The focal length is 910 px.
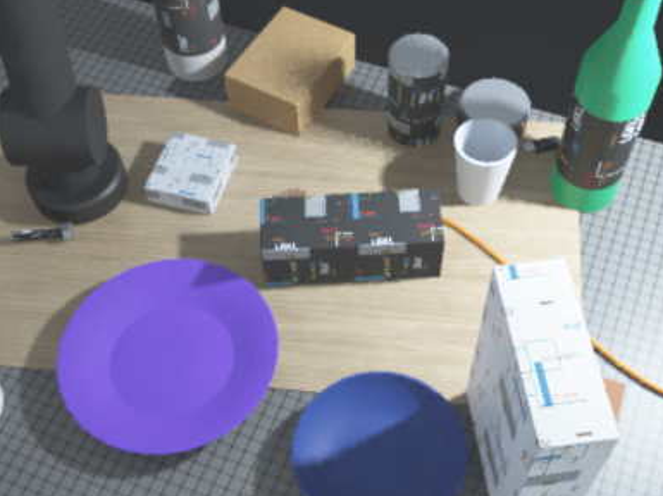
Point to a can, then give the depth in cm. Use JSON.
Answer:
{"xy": [495, 104], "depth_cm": 107.9}

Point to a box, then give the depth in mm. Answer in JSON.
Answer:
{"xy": [290, 71], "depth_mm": 1092}

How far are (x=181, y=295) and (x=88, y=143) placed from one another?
18.2cm

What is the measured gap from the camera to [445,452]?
858 millimetres

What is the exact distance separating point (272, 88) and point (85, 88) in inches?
8.67

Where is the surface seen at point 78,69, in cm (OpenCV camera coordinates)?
(-32.2, -22.6, 118.4)

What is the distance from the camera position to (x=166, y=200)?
3.431 feet

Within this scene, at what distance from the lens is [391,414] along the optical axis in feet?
2.919

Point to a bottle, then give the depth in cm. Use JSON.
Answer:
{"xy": [612, 99], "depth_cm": 88.3}

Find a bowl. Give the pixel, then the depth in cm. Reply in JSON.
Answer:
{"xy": [379, 453], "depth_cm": 86.8}

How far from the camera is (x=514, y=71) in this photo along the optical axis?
2.213 metres

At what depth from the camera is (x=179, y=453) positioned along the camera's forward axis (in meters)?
0.882

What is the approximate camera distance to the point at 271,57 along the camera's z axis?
1106mm

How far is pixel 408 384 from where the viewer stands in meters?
0.887

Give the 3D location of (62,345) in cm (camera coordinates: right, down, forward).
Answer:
(-27.3, 9.9, 92.6)

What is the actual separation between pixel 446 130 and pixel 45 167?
46.4 centimetres

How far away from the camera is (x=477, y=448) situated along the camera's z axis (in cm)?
87.4
